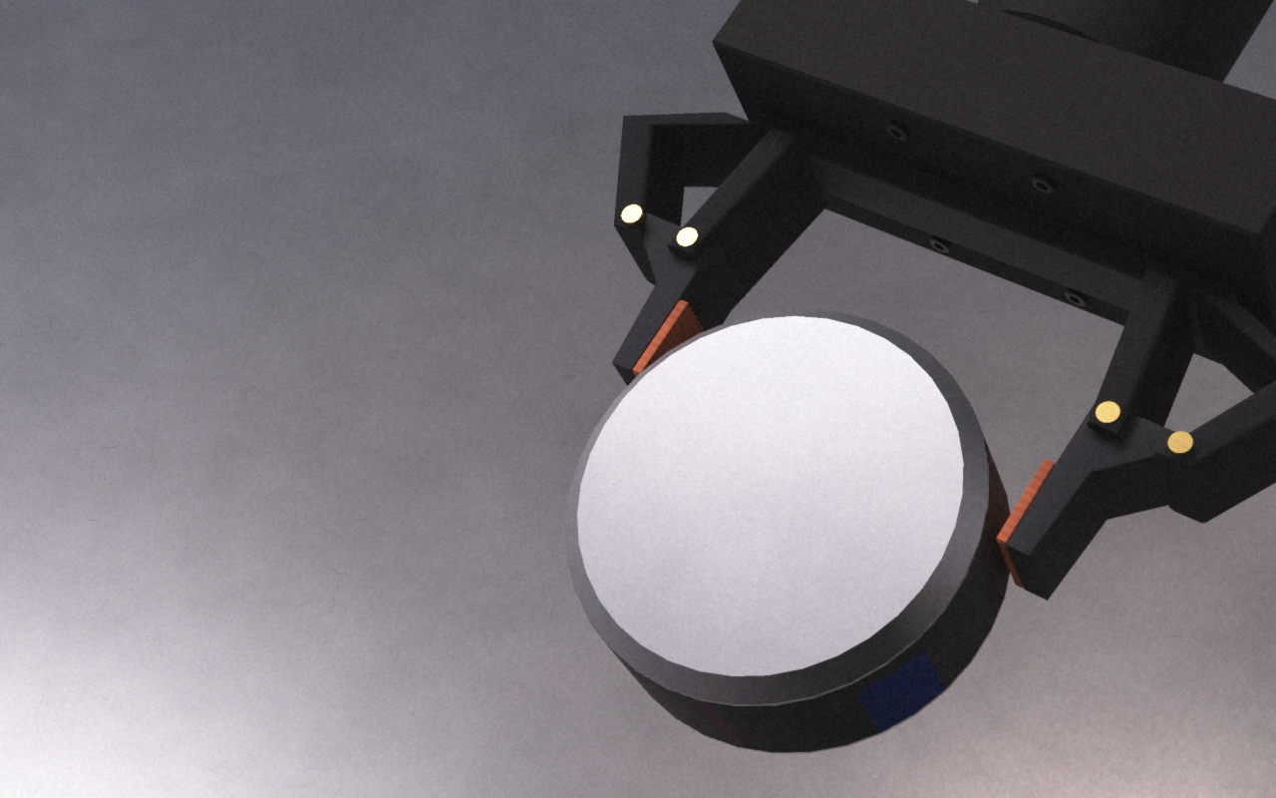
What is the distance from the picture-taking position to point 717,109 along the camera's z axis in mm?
1033

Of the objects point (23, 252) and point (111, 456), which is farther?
point (23, 252)

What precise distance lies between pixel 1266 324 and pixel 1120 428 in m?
0.043

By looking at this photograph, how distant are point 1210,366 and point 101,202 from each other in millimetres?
485

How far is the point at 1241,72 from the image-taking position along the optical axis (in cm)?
108.1

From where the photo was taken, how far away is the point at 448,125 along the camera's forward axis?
1011 mm

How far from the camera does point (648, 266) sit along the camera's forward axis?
1.577 ft

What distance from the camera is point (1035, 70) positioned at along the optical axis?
0.433 metres

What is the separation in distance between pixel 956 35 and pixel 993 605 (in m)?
0.116

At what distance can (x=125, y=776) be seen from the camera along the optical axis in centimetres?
74.2

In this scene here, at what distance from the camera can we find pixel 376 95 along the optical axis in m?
1.024

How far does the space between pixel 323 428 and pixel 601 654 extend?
0.156 metres

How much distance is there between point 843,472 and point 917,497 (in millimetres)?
16

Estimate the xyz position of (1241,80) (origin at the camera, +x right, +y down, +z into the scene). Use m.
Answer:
(0.298, -0.157, 1.076)

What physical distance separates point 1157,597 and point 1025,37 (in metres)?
0.436

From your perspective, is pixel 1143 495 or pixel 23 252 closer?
pixel 1143 495

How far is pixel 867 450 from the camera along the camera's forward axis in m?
0.417

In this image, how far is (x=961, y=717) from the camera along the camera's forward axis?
30.80 inches

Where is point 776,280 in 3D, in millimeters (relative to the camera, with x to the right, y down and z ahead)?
(60, -51, 947)

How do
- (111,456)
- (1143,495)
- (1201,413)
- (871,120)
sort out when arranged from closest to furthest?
(1143,495), (871,120), (111,456), (1201,413)

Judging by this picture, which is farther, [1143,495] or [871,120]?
[871,120]

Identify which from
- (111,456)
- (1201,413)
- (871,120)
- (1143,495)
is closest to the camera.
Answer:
(1143,495)

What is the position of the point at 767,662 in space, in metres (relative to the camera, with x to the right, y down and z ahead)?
(0.024, 0.049, 0.402)
